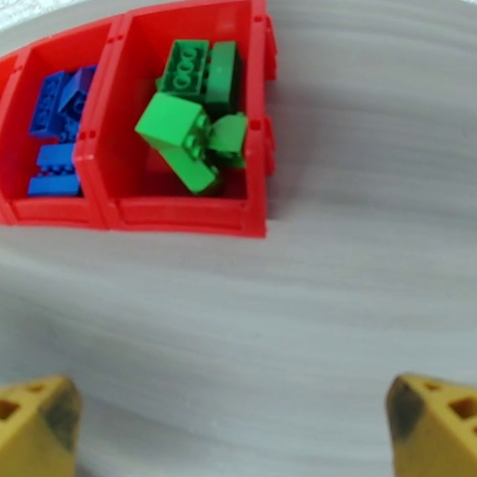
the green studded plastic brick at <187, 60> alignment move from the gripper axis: Left 4.4cm / up 8.5cm
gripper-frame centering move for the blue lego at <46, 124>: Left 17.8cm / up 4.1cm
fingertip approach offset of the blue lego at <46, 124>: 23.2cm
